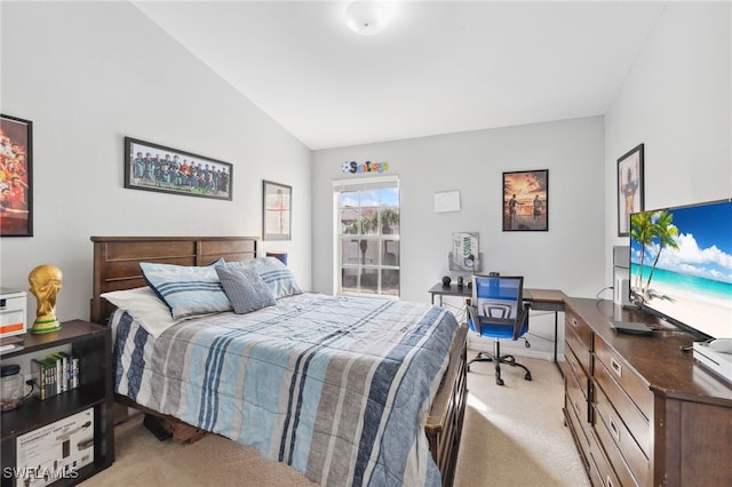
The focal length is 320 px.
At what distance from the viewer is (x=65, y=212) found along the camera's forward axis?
6.63 feet

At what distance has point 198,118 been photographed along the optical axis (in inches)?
112

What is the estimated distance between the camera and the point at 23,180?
1830 millimetres

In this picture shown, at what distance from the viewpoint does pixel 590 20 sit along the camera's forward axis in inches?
80.0

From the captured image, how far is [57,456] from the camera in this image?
1649 millimetres

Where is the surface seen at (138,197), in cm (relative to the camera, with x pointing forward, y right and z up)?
(243, -174, 35)

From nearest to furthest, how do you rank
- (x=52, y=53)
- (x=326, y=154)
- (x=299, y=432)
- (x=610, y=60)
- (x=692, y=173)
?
1. (x=299, y=432)
2. (x=692, y=173)
3. (x=52, y=53)
4. (x=610, y=60)
5. (x=326, y=154)

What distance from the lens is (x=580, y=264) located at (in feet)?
10.7

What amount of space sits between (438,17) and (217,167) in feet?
7.36

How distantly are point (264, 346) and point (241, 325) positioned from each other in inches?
17.1

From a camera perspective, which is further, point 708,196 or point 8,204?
point 8,204

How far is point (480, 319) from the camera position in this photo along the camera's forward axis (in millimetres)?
2893

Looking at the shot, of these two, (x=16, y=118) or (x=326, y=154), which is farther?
(x=326, y=154)

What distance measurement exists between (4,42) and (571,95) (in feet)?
13.2

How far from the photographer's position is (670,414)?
888mm

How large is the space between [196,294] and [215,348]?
2.04ft

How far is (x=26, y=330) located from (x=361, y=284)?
323 centimetres

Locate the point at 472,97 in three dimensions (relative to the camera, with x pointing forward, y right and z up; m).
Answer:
(3.00, 1.01, 1.38)

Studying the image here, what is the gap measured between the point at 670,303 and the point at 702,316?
0.77ft

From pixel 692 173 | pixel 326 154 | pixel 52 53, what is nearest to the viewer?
pixel 692 173

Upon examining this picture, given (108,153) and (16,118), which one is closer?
(16,118)

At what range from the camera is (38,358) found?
6.14ft

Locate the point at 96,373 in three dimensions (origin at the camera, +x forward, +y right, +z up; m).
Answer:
(1.88, -1.59, -0.77)
